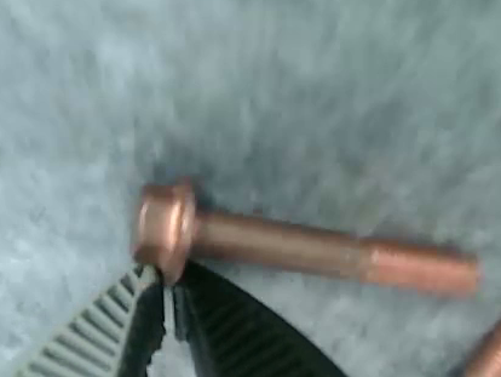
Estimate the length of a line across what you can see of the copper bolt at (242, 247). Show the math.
True span ≈ 6.3 cm
Endpoints: (136, 221), (427, 293)
Apparent span = sqrt((427 - 136)^2 + (293 - 221)^2) = 300 px
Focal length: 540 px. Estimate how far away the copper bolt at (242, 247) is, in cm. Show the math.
Depth = focal length * true span / apparent span = 540 * 6.3 / 300 = 11.3 cm
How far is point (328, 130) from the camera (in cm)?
9.7
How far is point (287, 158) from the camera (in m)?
0.10
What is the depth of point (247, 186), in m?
0.10
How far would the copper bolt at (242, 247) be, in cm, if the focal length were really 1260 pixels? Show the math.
Depth = focal length * true span / apparent span = 1260 * 6.3 / 300 = 26.5 cm
